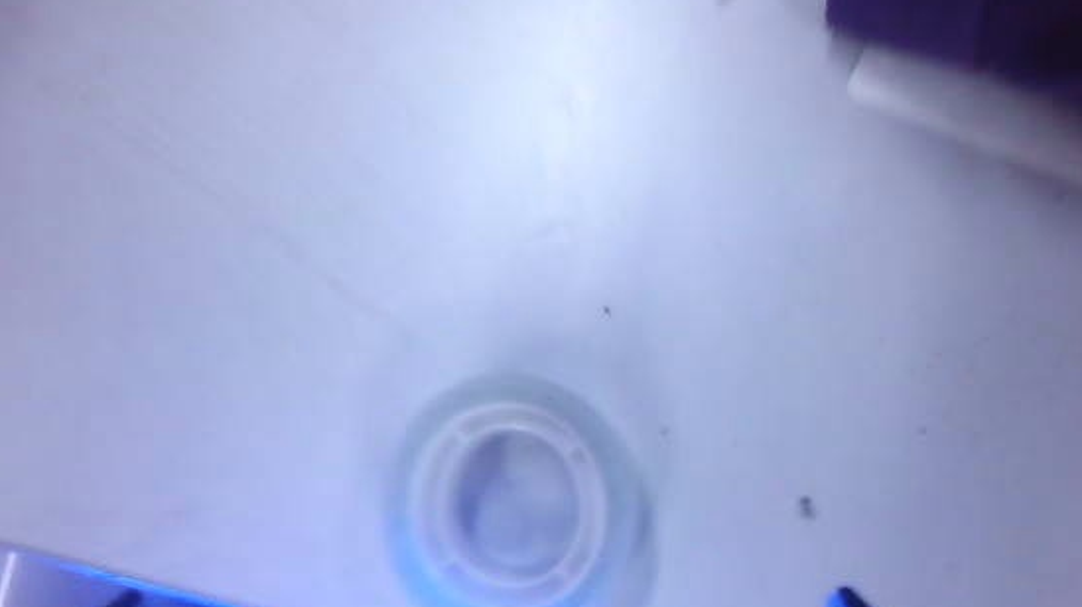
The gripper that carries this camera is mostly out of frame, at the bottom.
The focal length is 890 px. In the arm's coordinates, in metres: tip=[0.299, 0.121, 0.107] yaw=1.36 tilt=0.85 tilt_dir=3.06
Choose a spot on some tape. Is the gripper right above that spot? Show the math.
Tape: pixel (509, 513)
Where the gripper would land: (591, 567)
Gap right in the image ≈ -0.016 m
Gap up in the image ≈ 0.010 m
Image right, in the arm's axes = (cos(yaw), sin(yaw)) = (cos(1.36), sin(1.36)) = (0.209, 0.978)
Image up, in the arm's axes = (-sin(yaw), cos(yaw)) = (-0.978, 0.209)
Move = gap right × image right + gap up × image up = -0.016 × (0.209, 0.978) + 0.010 × (-0.978, 0.209) = (-0.013, -0.014) m
New position = tip + move = (0.299, 0.121) + (-0.013, -0.014) = (0.286, 0.107) m
Length of the move = √((-0.013)² + (-0.014)²) = 0.019 m
Lined up (within 0.02 m)? 0.019 < 0.02, so yes
